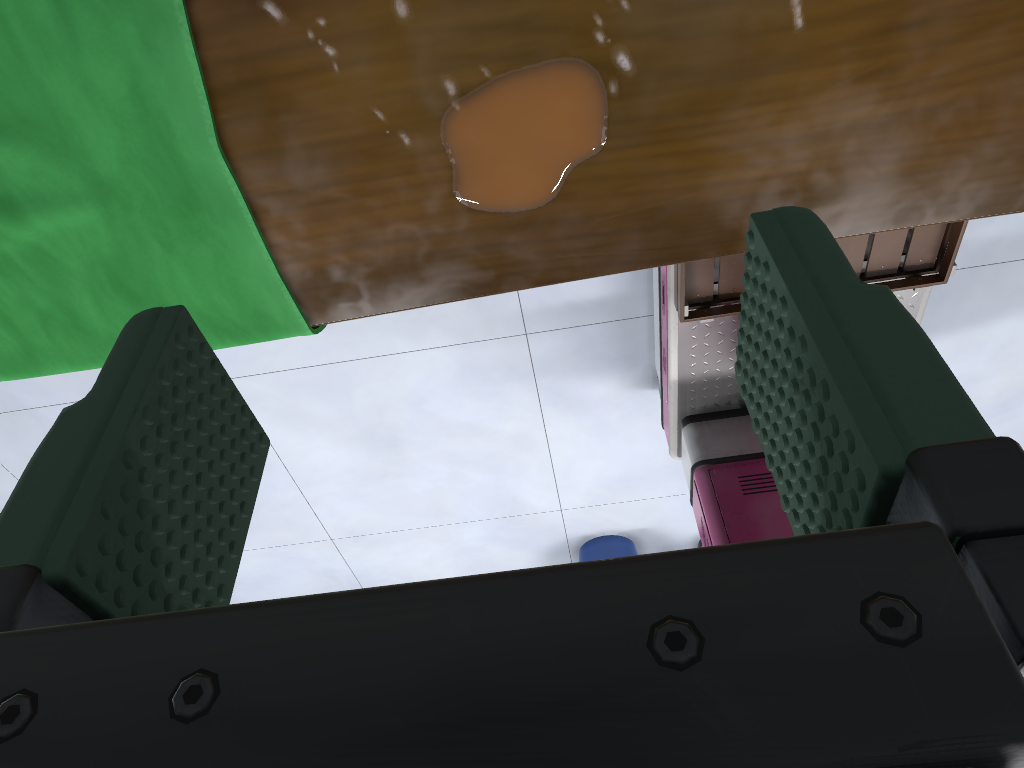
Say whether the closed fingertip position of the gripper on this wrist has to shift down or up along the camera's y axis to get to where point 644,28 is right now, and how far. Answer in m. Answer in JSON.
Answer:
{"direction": "up", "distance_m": 0.167}

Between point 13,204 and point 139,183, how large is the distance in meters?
0.07

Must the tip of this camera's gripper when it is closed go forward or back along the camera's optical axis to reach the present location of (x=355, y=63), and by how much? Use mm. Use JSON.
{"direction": "forward", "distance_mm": 225}

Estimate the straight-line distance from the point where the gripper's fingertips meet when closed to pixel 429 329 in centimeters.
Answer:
168.1

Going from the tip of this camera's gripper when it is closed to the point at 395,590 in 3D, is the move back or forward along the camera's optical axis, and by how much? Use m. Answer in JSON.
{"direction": "back", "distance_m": 0.063}

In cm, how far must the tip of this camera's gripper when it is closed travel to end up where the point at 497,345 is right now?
171.5

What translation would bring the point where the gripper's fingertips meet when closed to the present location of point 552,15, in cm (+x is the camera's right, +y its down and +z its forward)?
(2.6, -17.0, 21.3)

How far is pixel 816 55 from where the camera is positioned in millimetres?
363

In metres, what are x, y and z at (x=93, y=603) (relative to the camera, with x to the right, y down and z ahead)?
(-0.053, 0.028, 0.090)

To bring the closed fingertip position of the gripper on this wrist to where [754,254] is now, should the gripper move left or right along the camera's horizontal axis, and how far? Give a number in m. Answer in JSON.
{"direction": "right", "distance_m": 0.045}

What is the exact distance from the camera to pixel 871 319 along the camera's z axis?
92 millimetres

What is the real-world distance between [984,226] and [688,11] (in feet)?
5.42

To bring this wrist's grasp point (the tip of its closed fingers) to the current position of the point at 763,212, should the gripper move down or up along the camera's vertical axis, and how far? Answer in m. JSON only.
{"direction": "up", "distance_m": 0.019}

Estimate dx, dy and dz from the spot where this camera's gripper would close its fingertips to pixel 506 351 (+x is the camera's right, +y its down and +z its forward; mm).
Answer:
(-8, -77, 1729)

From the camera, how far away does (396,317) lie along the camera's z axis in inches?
69.40

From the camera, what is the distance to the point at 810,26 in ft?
1.16

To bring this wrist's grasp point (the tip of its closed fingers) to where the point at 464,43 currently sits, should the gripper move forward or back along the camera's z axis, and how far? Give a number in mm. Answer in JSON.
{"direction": "forward", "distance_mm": 220}

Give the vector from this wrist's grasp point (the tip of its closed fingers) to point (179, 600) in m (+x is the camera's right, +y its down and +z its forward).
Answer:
(-0.044, 0.041, -0.023)

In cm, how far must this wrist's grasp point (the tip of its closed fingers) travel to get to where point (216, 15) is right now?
29.8
